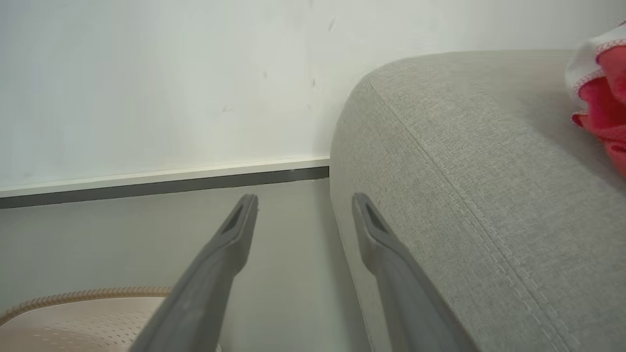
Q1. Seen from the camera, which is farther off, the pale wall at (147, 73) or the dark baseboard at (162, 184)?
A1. The dark baseboard

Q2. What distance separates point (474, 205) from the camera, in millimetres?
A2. Roughly 148 mm

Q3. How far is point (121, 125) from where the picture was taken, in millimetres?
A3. Roughly 455 mm

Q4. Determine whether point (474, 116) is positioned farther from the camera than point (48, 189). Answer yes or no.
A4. No

